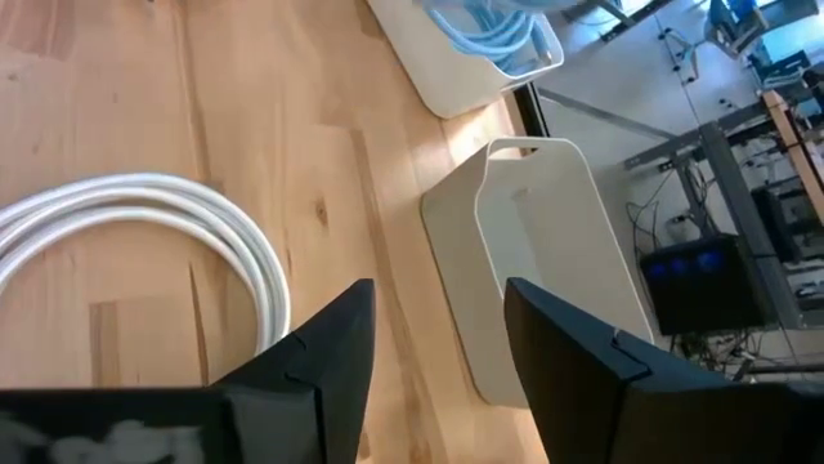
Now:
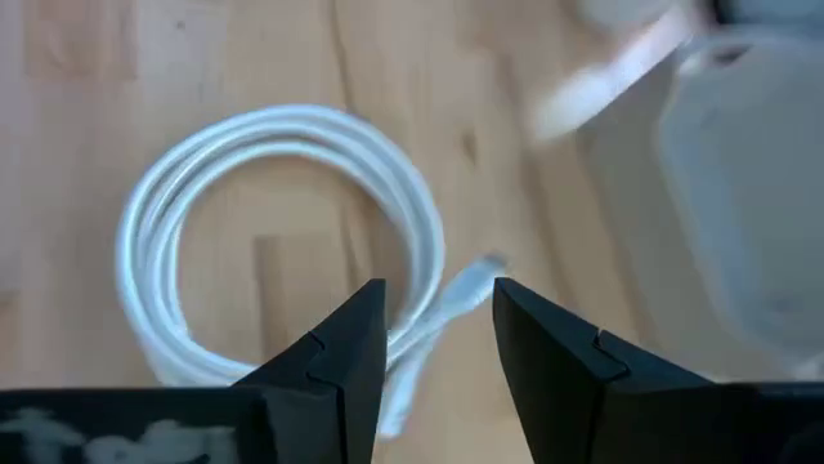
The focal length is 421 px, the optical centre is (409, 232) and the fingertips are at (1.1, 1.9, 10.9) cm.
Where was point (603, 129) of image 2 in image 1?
[438, 201]
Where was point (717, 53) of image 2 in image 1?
[520, 147]
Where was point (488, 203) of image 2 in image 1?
[336, 263]
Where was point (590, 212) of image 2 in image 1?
[427, 271]
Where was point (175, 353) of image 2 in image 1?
out of view
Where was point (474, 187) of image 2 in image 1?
[324, 250]
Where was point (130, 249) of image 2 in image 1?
out of view
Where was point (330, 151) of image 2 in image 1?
[181, 217]
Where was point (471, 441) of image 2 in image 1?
out of view
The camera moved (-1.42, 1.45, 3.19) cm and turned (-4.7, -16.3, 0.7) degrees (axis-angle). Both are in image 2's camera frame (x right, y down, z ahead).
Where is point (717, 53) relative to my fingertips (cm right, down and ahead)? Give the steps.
In image 1: (520, 147)
Lens distortion: too large to triangulate
Estimated depth ≈ 24.6 cm
Right of the camera ≈ 18.3 cm
Down from the camera ≈ -10.6 cm
From the fingertips = (right, down, depth) − fingertips = (18.3, -10.6, 24.6) − (1.1, 1.9, 10.9) = (17.2, -12.5, 13.7) cm
If I closed now, would that point be between the fingertips? no
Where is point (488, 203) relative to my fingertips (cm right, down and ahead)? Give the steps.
In image 1: (336, 263)
Lens distortion: small
Corrected for the turn = (336, 263) rotated by (4.7, 16.3, -0.7) degrees = (457, 228)
Parallax in x = 457 − 488 = -31 px
Pixels from centre = 457 − 409 = 48 px
Depth = (focal length × move right − pixels from centre × move ahead) / parallax = (421 × (-1.42) − 48 × 3.19) / (-31) = (-597.82 − 153.12) / (-31) = -750.94 / (-31) = 24.2 cm
Right of the camera = (x − centre x) × depth / focal length = (488 − 409) × 24.2 / 421 = 4.5 cm
Down from the camera = (y − centre y) × depth / focal length = (203 − 232) × 24.2 / 421 = -1.7 cm
From the fingertips = (right, down, depth) − fingertips = (4.5, -1.7, 24.2) − (1.1, 1.9, 10.9) = (3.4, -3.6, 13.3) cm
If I closed now, would that point be between the fingertips? no
